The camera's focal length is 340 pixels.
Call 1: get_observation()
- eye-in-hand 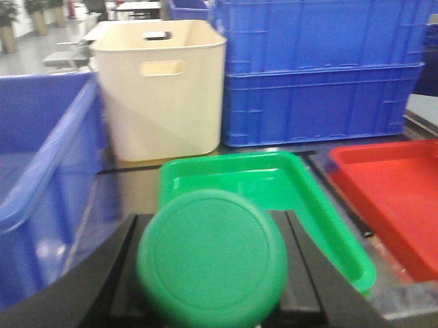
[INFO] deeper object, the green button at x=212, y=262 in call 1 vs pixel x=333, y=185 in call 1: pixel x=333, y=185 in call 1
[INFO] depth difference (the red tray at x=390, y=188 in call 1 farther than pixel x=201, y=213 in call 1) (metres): 0.498
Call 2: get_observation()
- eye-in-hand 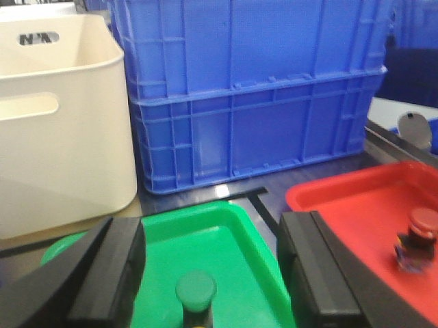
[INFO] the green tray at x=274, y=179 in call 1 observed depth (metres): 0.620
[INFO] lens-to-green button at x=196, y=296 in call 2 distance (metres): 0.302
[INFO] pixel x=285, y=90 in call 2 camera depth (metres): 0.518
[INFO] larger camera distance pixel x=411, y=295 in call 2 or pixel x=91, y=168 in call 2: pixel x=91, y=168 in call 2
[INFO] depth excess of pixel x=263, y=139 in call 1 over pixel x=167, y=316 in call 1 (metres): 0.658
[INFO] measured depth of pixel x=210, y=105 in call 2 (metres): 0.489
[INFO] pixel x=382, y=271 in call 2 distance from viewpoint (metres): 0.407
